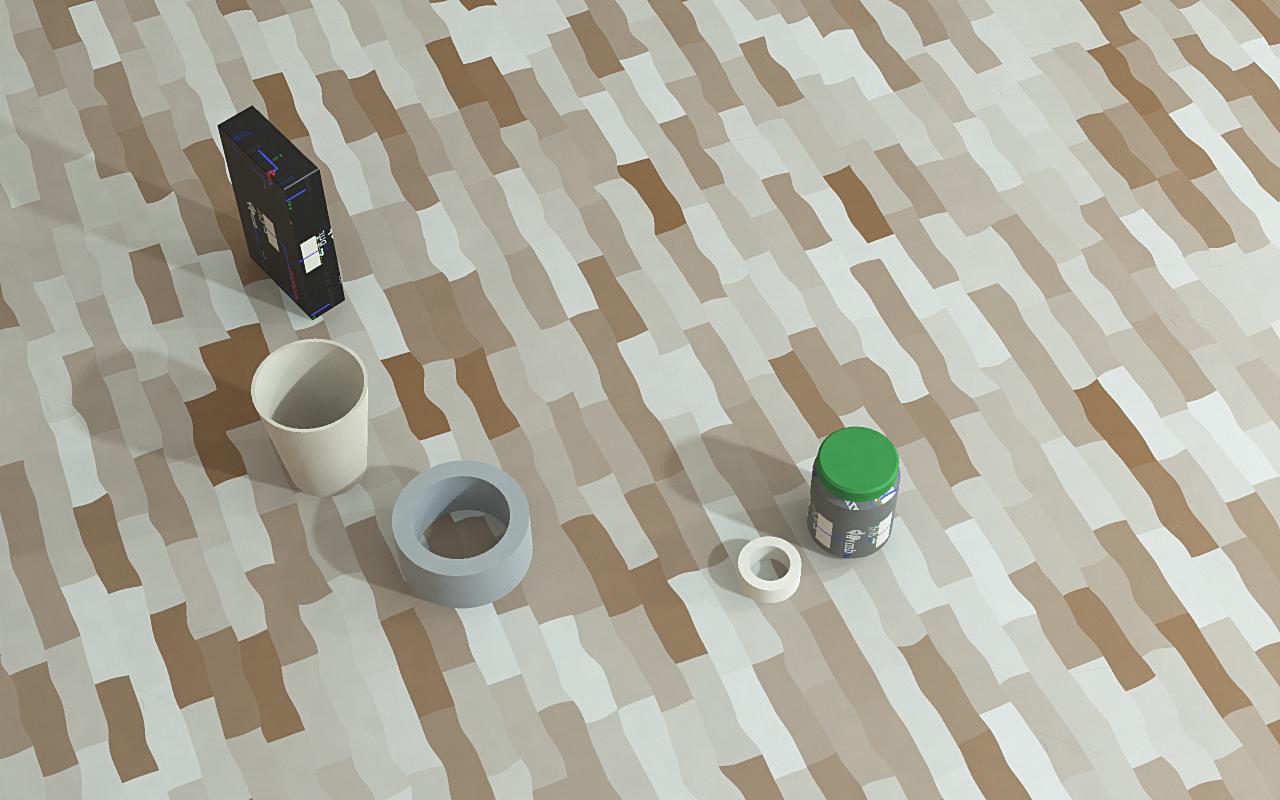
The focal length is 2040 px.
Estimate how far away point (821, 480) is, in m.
1.538
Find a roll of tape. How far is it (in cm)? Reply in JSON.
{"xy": [774, 552], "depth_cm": 158.8}
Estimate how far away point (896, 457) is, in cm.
153.8
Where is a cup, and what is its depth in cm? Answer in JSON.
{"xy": [312, 401], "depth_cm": 163.6}
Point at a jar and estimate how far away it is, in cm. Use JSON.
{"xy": [853, 492], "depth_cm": 152.1}
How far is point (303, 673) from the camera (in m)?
1.540
